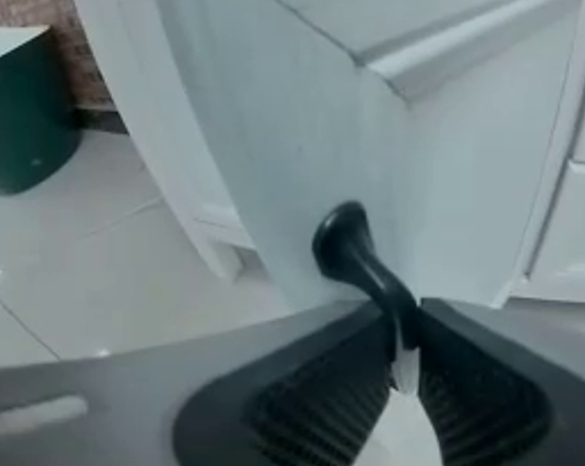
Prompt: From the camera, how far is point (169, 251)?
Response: Around 99.2 centimeters

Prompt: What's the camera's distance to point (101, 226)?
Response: Around 114.0 centimeters

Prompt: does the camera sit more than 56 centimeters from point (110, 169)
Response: Yes

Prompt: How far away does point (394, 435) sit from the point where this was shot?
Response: Around 60.7 centimeters

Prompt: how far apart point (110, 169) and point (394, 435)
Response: Around 126.7 centimeters

